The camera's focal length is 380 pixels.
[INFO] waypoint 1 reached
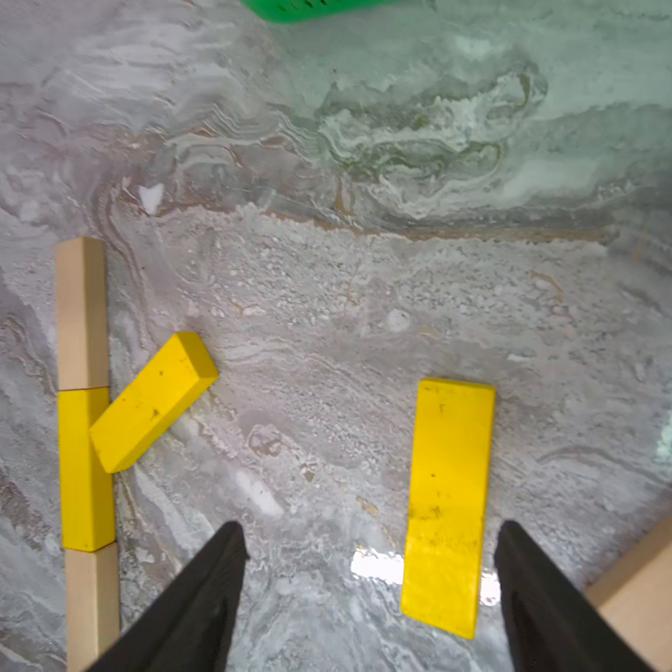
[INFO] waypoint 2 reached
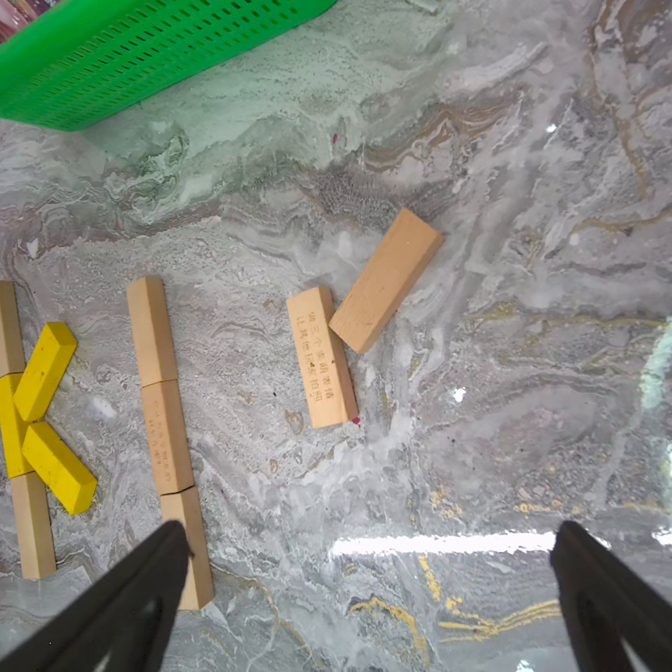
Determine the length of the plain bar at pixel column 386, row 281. 7.4 cm.
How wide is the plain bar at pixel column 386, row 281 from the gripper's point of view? 2.7 cm.
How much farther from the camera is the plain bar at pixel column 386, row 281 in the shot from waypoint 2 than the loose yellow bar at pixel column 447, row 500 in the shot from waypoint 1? 5.2 cm.
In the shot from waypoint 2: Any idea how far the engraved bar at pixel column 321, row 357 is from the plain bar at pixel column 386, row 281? 5.6 cm.
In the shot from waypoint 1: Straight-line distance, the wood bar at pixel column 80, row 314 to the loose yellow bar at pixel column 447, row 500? 23.8 cm.
